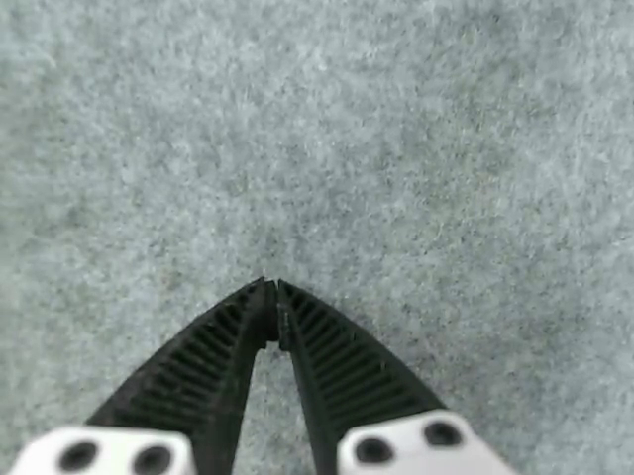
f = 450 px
For pixel (456, 425) and pixel (231, 290), whose distance to the camera is larger? Answer in JSON.
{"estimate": "pixel (231, 290)"}

Where along the depth axis is pixel (282, 233), counting from the camera? (in meters) Answer in JSON.
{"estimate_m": 0.126}

What depth would a depth sensor at the camera report for pixel (300, 451)? (in meters) Answer in JSON.
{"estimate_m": 0.136}

What's the as-the-crow-flies distance from pixel (456, 425) to pixel (227, 300)? (in meters) Answer in JSON.
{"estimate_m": 0.062}

Tell me how far into the scene pixel (227, 300) sits, measured from the camera. (in meters) Answer in JSON.
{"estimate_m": 0.115}

Please estimate how far pixel (231, 290) lies from pixel (252, 156). (in meters) Answer in JSON.
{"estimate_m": 0.037}

